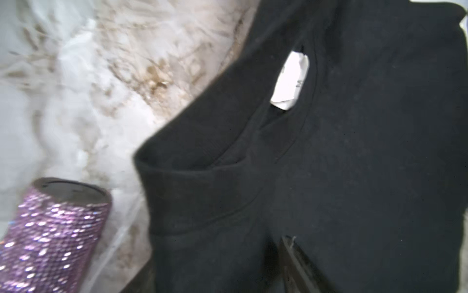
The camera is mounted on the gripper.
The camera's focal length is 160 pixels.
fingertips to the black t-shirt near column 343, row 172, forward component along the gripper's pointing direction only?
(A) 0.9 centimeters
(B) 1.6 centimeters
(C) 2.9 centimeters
(C)

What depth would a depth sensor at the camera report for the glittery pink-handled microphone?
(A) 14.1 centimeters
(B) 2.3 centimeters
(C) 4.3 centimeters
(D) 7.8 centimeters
(D)

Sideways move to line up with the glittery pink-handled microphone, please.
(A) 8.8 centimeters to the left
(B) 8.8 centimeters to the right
(A)

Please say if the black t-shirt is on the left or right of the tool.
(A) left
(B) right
(B)

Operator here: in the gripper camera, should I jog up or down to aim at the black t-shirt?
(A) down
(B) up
(B)

